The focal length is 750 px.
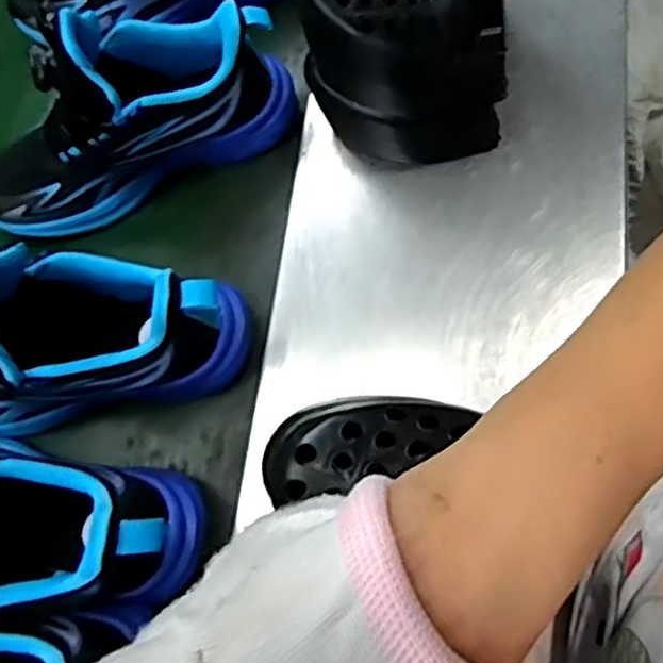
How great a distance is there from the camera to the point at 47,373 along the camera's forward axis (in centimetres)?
44.8

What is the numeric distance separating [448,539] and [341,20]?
32.0cm

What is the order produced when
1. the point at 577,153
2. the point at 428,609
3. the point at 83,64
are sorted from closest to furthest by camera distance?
the point at 428,609 < the point at 83,64 < the point at 577,153

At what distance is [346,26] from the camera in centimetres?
41.8

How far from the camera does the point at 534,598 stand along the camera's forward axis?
194 mm

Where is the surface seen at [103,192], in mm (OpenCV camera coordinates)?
(-158, -101, 550)

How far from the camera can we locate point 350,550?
200 mm

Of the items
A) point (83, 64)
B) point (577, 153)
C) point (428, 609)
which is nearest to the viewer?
point (428, 609)

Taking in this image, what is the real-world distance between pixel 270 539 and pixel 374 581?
0.04 meters

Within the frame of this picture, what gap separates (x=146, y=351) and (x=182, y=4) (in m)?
0.30

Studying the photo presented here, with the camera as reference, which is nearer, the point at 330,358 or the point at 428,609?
the point at 428,609

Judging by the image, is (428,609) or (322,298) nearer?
(428,609)

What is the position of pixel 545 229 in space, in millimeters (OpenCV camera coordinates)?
(150, -71, 501)

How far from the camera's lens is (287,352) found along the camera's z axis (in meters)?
0.51

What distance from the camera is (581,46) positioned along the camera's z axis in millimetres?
532

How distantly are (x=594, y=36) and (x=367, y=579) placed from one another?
0.49 m

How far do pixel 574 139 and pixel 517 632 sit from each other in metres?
0.41

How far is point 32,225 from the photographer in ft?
1.84

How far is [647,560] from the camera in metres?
0.37

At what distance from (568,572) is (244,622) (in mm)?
84

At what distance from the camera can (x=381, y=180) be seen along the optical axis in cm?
53.2

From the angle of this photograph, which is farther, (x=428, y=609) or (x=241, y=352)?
(x=241, y=352)

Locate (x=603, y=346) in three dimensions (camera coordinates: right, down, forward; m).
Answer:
(0.088, 0.005, 0.232)
